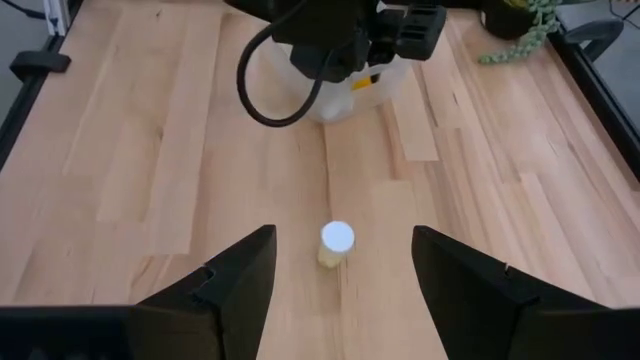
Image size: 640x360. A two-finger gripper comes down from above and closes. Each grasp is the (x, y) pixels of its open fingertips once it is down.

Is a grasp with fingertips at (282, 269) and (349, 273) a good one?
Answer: No

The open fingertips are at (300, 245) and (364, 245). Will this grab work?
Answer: Yes

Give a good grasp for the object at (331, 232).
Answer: [[307, 236], [358, 259]]

